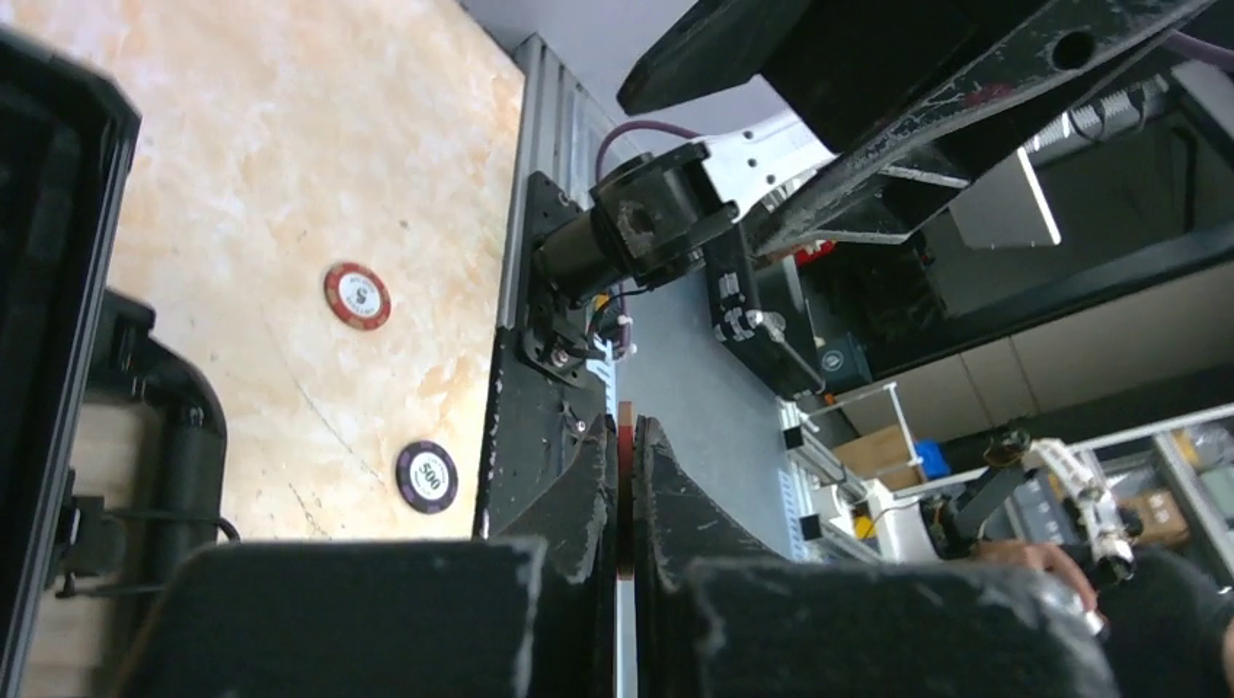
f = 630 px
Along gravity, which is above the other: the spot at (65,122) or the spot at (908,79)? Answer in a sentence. It's the spot at (908,79).
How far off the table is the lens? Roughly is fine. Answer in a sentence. The camera is at 276 mm.
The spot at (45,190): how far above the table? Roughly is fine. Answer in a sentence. It's 45 mm up.
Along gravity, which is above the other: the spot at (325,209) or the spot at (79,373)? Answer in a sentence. It's the spot at (79,373).
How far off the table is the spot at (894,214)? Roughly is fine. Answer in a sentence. Its height is 265 mm.
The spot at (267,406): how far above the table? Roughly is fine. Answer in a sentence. Its height is 0 mm.
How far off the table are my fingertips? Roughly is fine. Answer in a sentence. I'd estimate 198 mm.
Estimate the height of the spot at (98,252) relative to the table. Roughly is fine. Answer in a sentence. Its height is 54 mm.
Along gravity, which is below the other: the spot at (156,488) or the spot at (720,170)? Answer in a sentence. The spot at (156,488) is lower.
